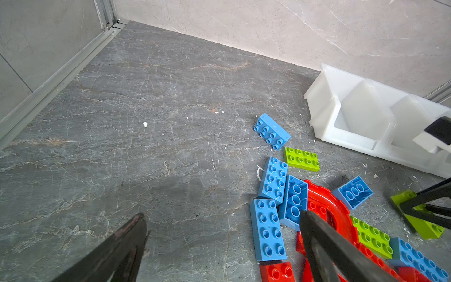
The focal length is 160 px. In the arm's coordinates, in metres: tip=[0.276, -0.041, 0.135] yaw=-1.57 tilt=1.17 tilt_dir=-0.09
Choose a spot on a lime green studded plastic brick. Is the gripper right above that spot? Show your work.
Lime green studded plastic brick: at (299, 159)
Where the gripper would land: (202, 250)
Error right in the picture ≈ 0.164 m
Error up in the picture ≈ 0.128 m
Picture right, in the arm's axes = (cos(yaw), sin(yaw)) = (cos(-1.57), sin(-1.57)) = (0.001, -1.000)
Picture up, in the arm's axes = (-sin(yaw), cos(yaw)) = (1.000, 0.001)
Move = error right · picture right + error up · picture up = 0.164 · (0.001, -1.000) + 0.128 · (1.000, 0.001) = (0.128, -0.164) m
New position = tip + move = (0.276, -0.041) + (0.128, -0.164) = (0.404, -0.205) m
Distance to move = √(0.128² + (-0.164)²) = 0.208 m
Lined up (within 0.02 m)? 0.208 ≥ 0.02, so no
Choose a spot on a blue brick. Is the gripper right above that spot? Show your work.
Blue brick: at (268, 241)
Where the gripper would land: (202, 250)
Error right in the picture ≈ 0.078 m
Error up in the picture ≈ 0.007 m
Picture right, in the arm's axes = (cos(yaw), sin(yaw)) = (cos(-1.57), sin(-1.57)) = (0.001, -1.000)
Picture up, in the arm's axes = (-sin(yaw), cos(yaw)) = (1.000, 0.001)
Move = error right · picture right + error up · picture up = 0.078 · (0.001, -1.000) + 0.007 · (1.000, 0.001) = (0.007, -0.078) m
New position = tip + move = (0.276, -0.041) + (0.007, -0.078) = (0.283, -0.119) m
Distance to move = √(0.007² + (-0.078)²) = 0.078 m
Lined up (within 0.02 m)? 0.078 ≥ 0.02, so no
